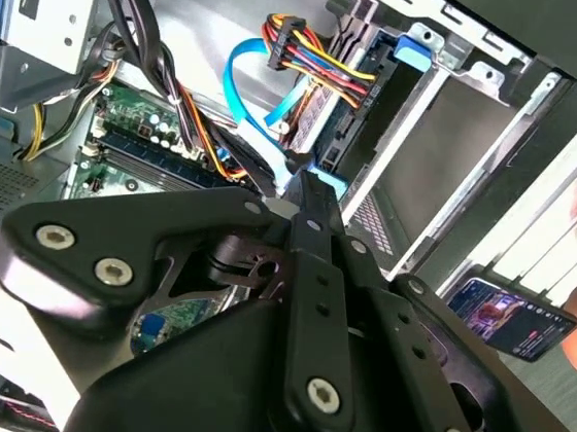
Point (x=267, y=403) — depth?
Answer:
2.6 in
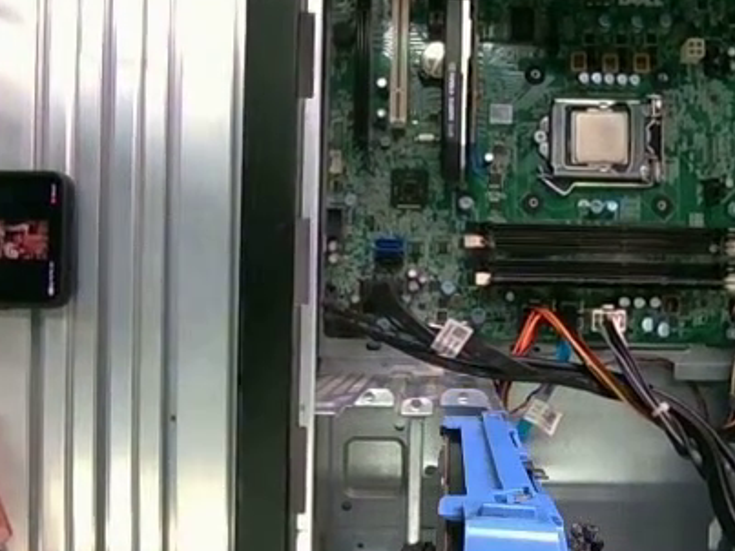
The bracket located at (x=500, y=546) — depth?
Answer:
4.8 in
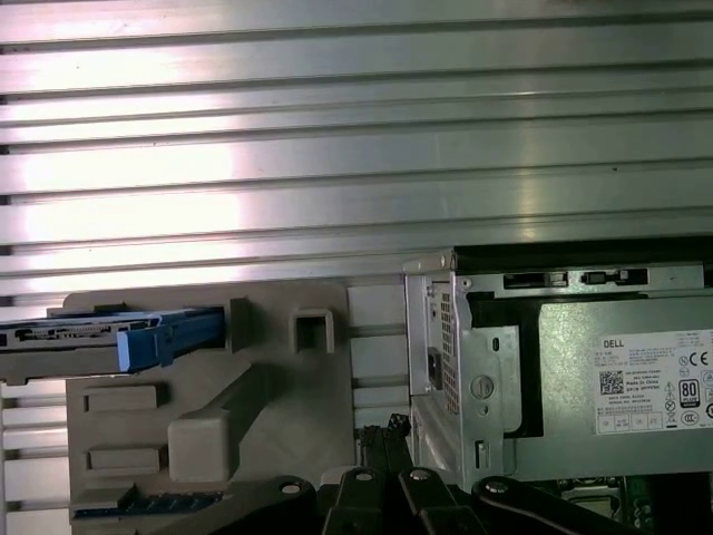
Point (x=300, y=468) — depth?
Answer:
13.2 in
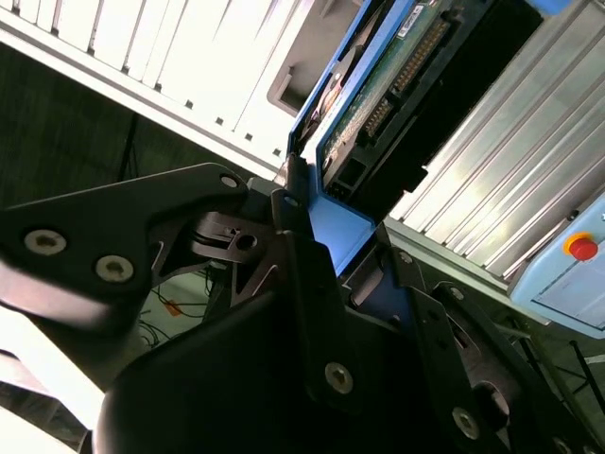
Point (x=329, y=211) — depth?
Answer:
5.2 in
